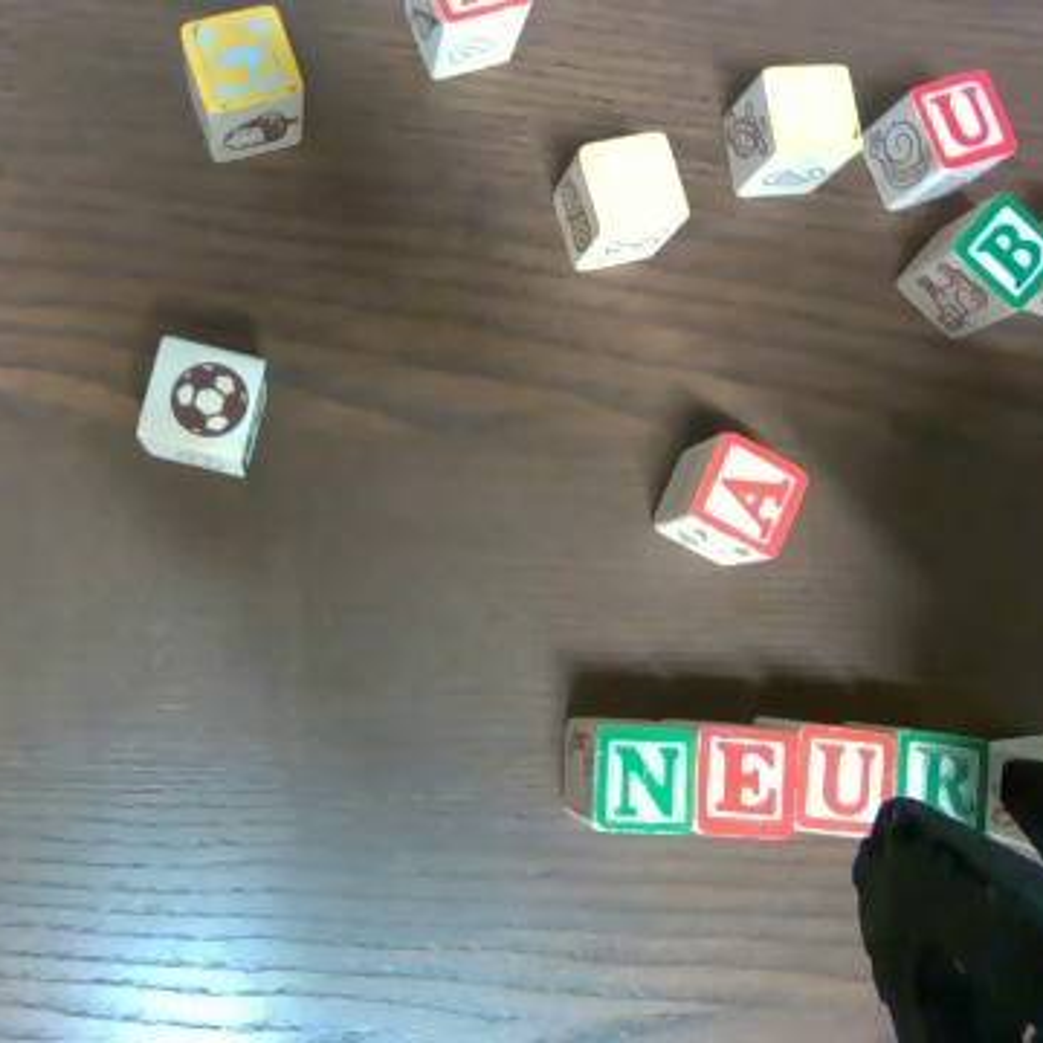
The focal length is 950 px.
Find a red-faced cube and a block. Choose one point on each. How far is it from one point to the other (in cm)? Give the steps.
Red-faced cube: at (740, 488), depth ≈ 27.9 cm
Block: at (236, 44), depth ≈ 27.7 cm
Offset in the image plane ≈ 19.9 cm
Depth offset = 27.9 - 27.7 = 0.2 cm
Distance = √(offset in the image plane² + depth offset²) = √(19.9² + 0.2²) = 19.9 cm
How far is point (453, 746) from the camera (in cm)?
29.0
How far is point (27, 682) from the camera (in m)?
0.278
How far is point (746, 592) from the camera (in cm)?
30.8
